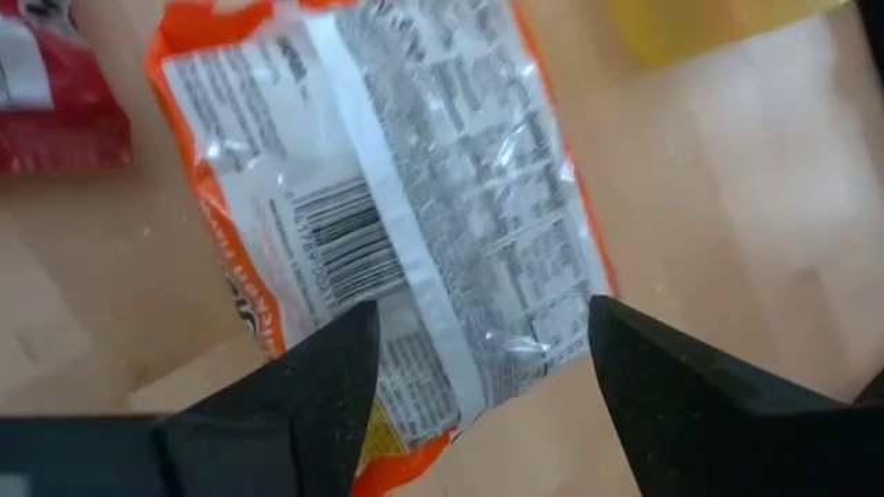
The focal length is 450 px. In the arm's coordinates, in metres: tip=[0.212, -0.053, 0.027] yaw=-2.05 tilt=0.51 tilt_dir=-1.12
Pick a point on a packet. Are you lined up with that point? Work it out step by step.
Packet: at (379, 166)
Spot straight below the gripper: (475, 322)
Offset right in the picture ≈ -0.026 m
Offset up in the picture ≈ 0.039 m
Picture right, in the arm's axes = (cos(yaw), sin(yaw)) = (cos(-2.05), sin(-2.05)) = (-0.461, -0.887)
Picture up, in the arm's axes = (-sin(yaw), cos(yaw)) = (0.887, -0.461)
Move = offset right × picture right + offset up × picture up = -0.026 × (-0.461, -0.887) + 0.039 × (0.887, -0.461) = (0.047, 0.005) m
New position = tip + move = (0.212, -0.053) + (0.047, 0.005) = (0.259, -0.048) m
Distance to move = √(0.047² + 0.005²) = 0.047 m
Lined up (within 0.02 m)? 0.047 ≥ 0.02, so no
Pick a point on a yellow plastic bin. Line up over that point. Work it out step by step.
Yellow plastic bin: at (670, 28)
Spot straight below the gripper: (475, 322)
Offset right in the picture ≈ 0.093 m
Offset up in the picture ≈ 0.108 m
Picture right, in the arm's axes = (cos(yaw), sin(yaw)) = (cos(-2.05), sin(-2.05)) = (-0.461, -0.887)
Picture up, in the arm's axes = (-sin(yaw), cos(yaw)) = (0.887, -0.461)
Move = offset right × picture right + offset up × picture up = 0.093 × (-0.461, -0.887) + 0.108 × (0.887, -0.461) = (0.053, -0.132) m
New position = tip + move = (0.212, -0.053) + (0.053, -0.132) = (0.265, -0.185) m
Distance to move = √(0.053² + (-0.132)²) = 0.142 m
Already lined up (within 0.02 m)? 0.142 ≥ 0.02, so no
